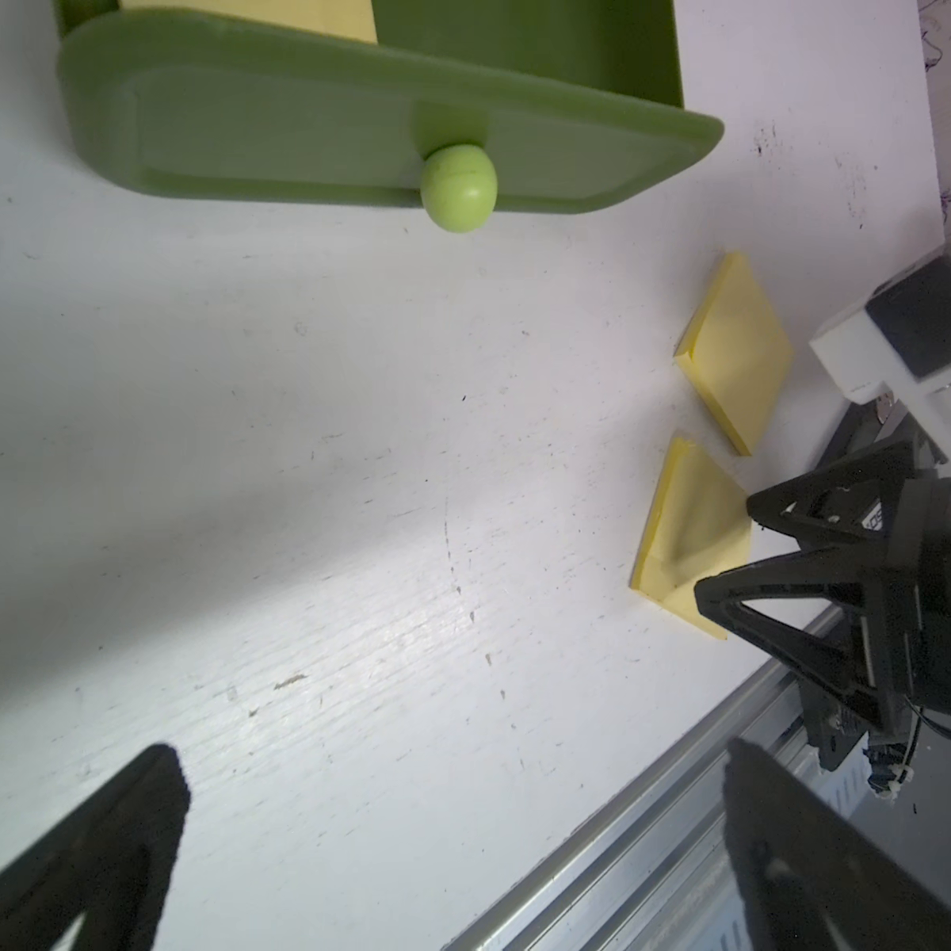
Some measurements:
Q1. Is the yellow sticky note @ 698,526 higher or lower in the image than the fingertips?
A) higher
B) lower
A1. A)

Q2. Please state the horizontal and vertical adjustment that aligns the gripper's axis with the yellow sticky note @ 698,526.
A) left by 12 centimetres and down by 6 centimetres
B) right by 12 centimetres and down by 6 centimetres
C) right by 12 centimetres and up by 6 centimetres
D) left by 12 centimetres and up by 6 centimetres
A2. B)

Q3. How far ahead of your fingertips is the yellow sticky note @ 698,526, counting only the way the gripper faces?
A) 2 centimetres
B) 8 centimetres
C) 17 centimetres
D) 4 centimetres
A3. C)

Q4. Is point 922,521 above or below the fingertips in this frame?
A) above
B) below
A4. A)

